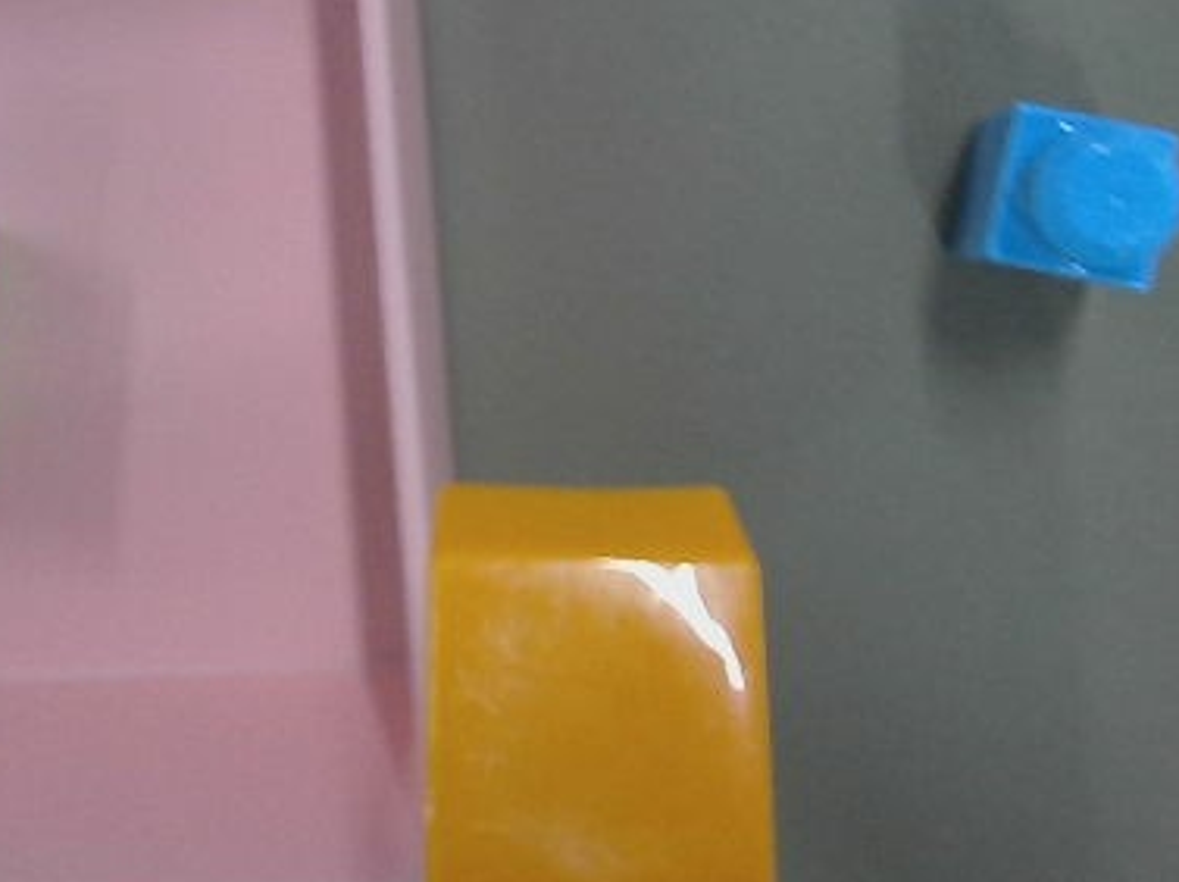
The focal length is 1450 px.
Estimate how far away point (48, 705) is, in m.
0.33
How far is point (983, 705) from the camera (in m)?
0.32
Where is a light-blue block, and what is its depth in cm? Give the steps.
Location: (1074, 195)
Edge pixels: (1060, 277), (1091, 118)
Size in pixels = √((1091 − 1060)² + (277 − 118)²) = 162 px
Physical size ≈ 3.1 cm
Distance from the camera = focal length × physical size ÷ size in pixels = 1450 × 3.1 ÷ 162 = 27.7 cm
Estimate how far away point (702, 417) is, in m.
0.33
